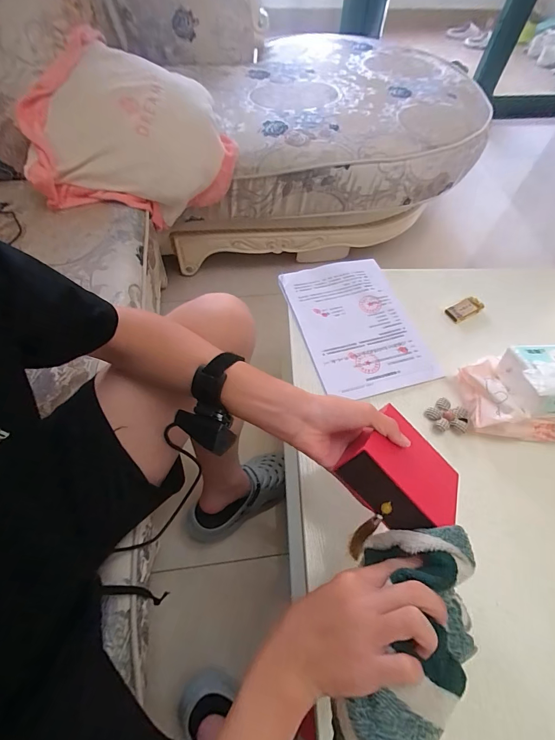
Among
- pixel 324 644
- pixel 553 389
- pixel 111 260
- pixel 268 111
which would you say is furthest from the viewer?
pixel 268 111

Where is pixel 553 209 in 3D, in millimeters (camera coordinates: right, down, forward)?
(1356, -786, 1732)

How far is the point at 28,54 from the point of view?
29.67 inches

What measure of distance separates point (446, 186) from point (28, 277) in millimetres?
1205

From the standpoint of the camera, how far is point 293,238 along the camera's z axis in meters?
1.155

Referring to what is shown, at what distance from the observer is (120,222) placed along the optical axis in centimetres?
74.8

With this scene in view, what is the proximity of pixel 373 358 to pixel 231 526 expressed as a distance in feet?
1.587

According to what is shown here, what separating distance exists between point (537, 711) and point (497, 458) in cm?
28.7

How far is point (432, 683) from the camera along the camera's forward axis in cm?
25.6

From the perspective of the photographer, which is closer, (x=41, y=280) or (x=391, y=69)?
(x=41, y=280)

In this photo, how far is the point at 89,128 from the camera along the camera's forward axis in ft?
2.447

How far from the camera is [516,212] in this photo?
5.851 ft

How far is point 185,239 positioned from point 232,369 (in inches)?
34.55

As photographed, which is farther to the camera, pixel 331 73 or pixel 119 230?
pixel 331 73

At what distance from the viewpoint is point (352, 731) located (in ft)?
0.839

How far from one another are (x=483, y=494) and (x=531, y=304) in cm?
52.1

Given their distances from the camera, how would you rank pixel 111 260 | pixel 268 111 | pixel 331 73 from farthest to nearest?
pixel 331 73 > pixel 268 111 > pixel 111 260

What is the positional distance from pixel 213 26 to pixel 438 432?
1389 millimetres

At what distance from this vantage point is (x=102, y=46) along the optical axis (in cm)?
77.2

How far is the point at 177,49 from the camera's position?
112.6 centimetres

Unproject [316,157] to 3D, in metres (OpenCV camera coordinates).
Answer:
(0.103, -0.565, 0.932)

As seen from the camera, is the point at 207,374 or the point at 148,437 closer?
the point at 207,374

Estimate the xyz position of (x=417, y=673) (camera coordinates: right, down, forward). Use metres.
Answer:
(0.098, 0.214, 0.244)
